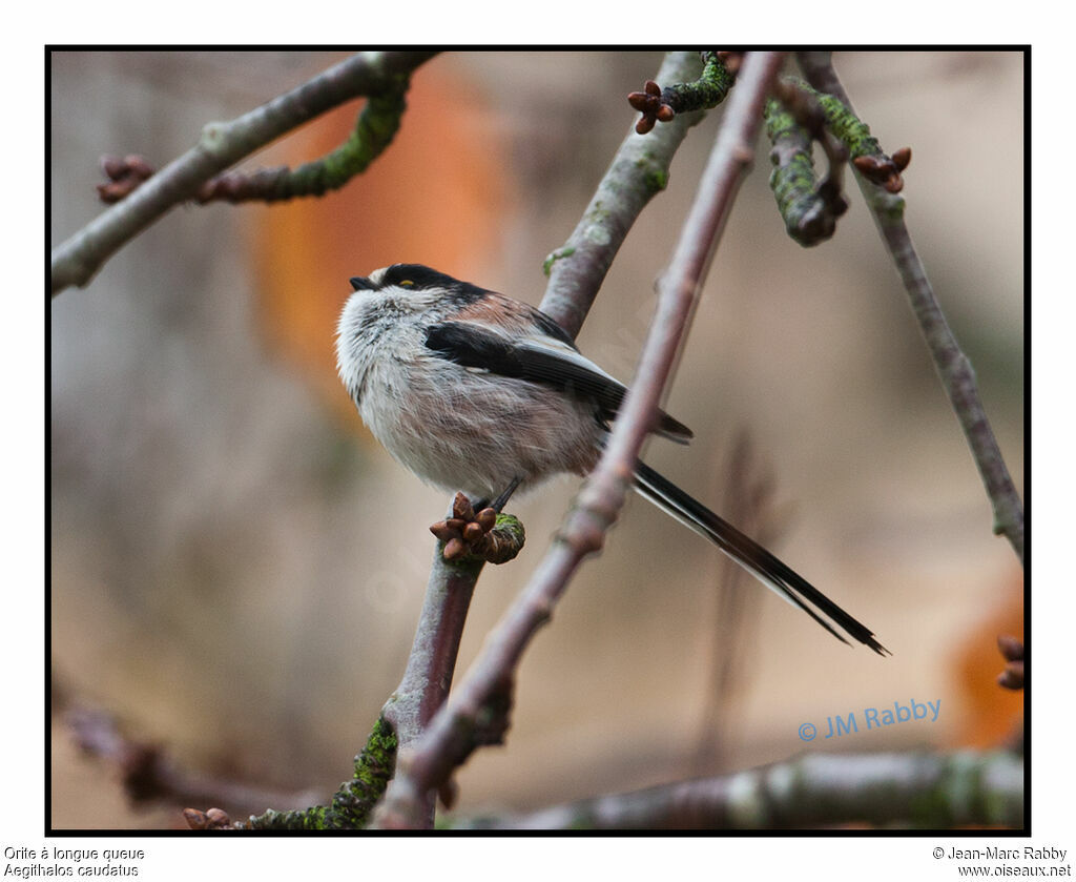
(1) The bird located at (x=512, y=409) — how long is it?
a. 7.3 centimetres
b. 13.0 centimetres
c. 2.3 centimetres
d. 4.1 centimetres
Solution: b.
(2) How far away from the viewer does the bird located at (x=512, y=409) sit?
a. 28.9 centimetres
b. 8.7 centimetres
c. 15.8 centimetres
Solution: a.
